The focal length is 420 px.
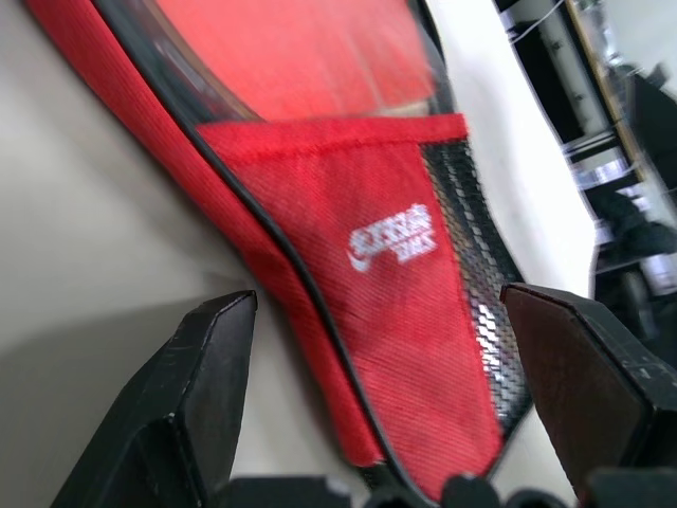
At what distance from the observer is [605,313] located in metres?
0.076

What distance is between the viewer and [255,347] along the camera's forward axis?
0.336 feet

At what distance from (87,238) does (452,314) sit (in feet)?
0.355

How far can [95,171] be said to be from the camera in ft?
0.292

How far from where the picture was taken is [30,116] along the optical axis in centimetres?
8.3

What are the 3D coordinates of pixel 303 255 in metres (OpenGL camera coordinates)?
(-0.009, 0.000, -0.102)

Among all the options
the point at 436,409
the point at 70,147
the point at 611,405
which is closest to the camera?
the point at 611,405

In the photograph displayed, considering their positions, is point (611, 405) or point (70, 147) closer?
point (611, 405)

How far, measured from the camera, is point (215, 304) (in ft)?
0.271

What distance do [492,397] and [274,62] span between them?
0.445ft

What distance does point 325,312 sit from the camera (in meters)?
0.102

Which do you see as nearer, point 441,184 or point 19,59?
point 19,59

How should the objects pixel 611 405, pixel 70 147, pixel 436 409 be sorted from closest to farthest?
pixel 611 405, pixel 70 147, pixel 436 409

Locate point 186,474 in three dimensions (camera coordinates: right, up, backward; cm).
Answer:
(-2.2, -3.2, -6.0)

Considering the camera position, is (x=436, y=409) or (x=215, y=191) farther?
(x=436, y=409)

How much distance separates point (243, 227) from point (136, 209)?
24mm

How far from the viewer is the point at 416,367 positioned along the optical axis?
12.2 cm

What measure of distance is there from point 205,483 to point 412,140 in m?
0.129

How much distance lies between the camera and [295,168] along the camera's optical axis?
0.106 m

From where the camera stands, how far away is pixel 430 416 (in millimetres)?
123

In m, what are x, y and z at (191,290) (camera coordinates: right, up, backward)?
(-0.034, -0.008, -0.098)

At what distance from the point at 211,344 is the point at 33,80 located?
6.6cm
